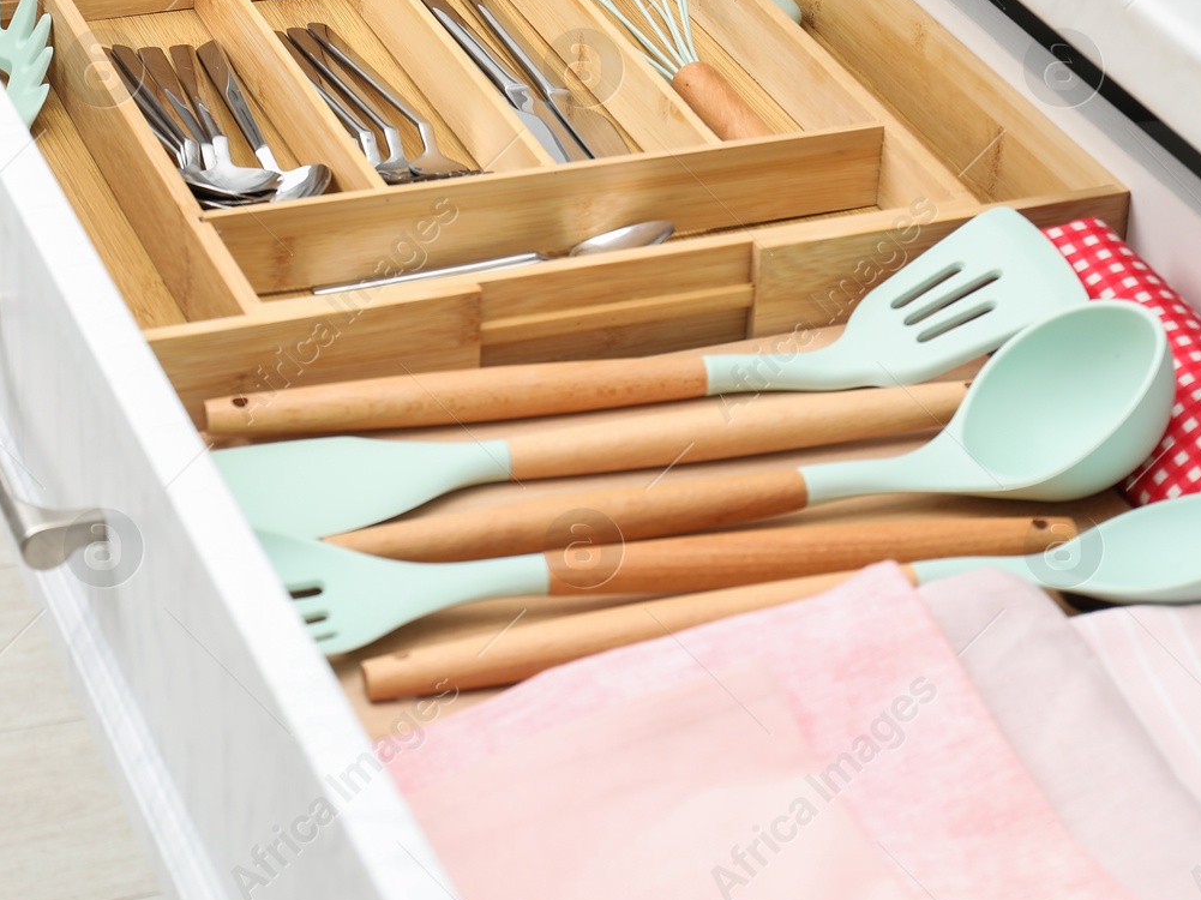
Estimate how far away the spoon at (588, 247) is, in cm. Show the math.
Opposite edges: (316, 288), (673, 229)
Actual size parallel to the image plane ≈ 14.1 cm
Size in the image = √((673 - 316)² + (288 - 229)²) = 362 px
Focal length ≈ 4220 px
Depth = focal length × actual size / size in the image = 4220 × 14.1 / 362 = 164.4 cm
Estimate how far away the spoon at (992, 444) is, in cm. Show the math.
Opposite edges: (347, 547), (1172, 352)
Actual size parallel to the image plane ≈ 30.7 cm
Size in the image = √((1172 - 347)² + (547 - 352)²) = 848 px
Depth = focal length × actual size / size in the image = 4220 × 30.7 / 848 = 152.8 cm
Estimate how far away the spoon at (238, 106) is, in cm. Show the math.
Opposite edges: (197, 50), (323, 193)
Actual size parallel to the image plane ≈ 7.8 cm
Size in the image = √((323 - 197)² + (193 - 50)²) = 191 px
Depth = focal length × actual size / size in the image = 4220 × 7.8 / 191 = 172.3 cm
